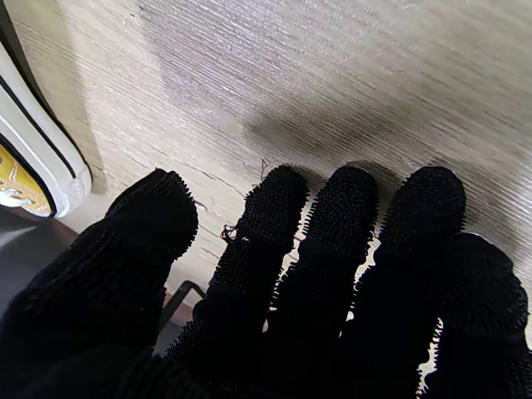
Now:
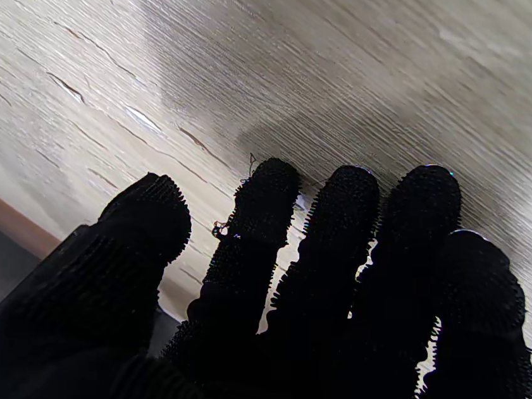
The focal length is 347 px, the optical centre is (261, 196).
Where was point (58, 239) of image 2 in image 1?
hidden
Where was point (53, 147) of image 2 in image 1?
hidden
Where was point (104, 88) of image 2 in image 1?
[232, 204]
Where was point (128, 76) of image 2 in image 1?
hidden
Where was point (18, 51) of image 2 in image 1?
hidden
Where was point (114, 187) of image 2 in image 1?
hidden
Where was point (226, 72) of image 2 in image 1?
hidden
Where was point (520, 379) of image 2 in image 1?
on the gripper
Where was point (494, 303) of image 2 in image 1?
on the gripper
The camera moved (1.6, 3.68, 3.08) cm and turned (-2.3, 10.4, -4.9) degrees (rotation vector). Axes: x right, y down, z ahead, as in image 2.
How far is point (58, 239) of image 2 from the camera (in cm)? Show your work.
Same point in image 1: hidden, so can't triangulate
Depth by eye ≈ 47.9 cm
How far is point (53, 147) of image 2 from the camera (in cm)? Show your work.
Same point in image 1: hidden, so can't triangulate
Depth by eye ≈ 21.1 cm
